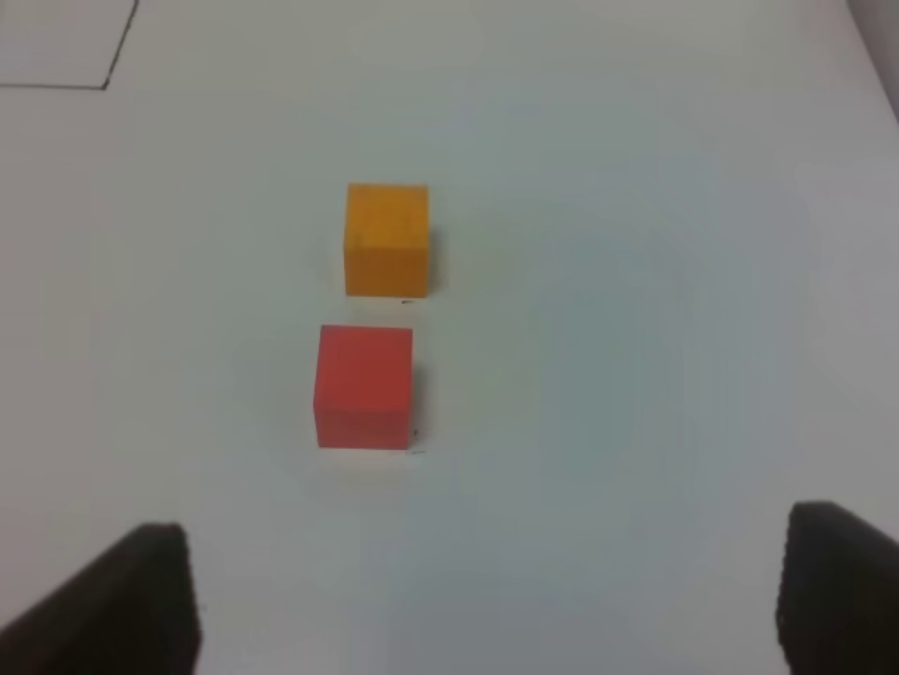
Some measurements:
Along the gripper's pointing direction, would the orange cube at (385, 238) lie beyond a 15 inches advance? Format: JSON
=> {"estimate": false}
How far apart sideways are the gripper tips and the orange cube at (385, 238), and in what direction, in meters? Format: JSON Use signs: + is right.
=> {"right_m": -0.026}
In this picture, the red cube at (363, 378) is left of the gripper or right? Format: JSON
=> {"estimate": "left"}
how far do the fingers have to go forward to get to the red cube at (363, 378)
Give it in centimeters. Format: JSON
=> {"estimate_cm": 23.1}
